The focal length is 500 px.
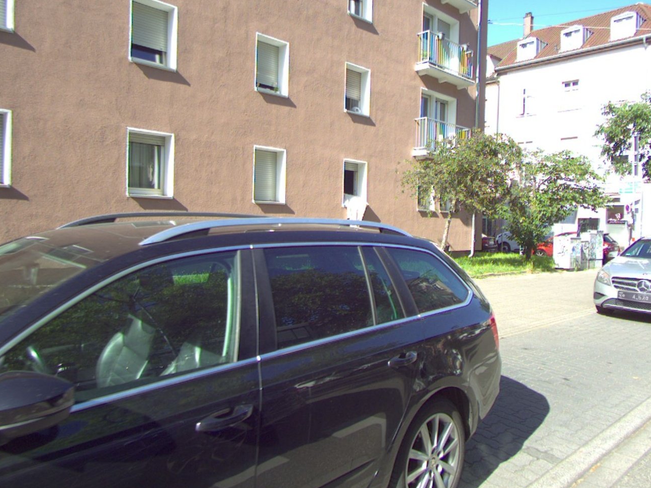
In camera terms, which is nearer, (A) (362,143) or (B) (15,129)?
(B) (15,129)

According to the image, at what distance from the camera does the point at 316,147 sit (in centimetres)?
1408

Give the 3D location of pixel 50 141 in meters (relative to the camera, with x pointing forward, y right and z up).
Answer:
(9.18, -5.26, 1.89)

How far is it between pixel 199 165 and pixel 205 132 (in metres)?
0.77

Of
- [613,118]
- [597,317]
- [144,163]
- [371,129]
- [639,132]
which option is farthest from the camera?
[371,129]

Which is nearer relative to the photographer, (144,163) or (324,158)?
(144,163)

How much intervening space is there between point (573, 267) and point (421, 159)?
23.0 ft

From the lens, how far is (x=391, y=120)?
1633 centimetres

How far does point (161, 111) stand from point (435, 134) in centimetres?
1082

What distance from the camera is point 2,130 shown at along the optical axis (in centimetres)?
888

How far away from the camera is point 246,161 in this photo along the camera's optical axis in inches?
489

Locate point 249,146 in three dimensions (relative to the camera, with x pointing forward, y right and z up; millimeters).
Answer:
(12412, -1919, 2364)

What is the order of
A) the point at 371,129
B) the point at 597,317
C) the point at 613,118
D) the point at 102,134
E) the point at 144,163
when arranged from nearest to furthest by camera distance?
1. the point at 597,317
2. the point at 102,134
3. the point at 144,163
4. the point at 613,118
5. the point at 371,129

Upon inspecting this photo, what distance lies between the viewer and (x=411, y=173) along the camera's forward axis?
1715 centimetres

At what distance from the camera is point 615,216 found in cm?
3117

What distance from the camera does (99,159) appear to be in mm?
9831

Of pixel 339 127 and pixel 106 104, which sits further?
pixel 339 127

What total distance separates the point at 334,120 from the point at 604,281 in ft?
27.0

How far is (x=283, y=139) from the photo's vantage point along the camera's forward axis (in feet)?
43.3

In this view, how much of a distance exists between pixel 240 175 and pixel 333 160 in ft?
10.9

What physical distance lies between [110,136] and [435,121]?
39.6ft

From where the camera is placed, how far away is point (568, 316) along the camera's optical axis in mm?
8644

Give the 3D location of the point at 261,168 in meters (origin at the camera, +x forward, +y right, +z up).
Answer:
(13.18, -1.70, 1.93)
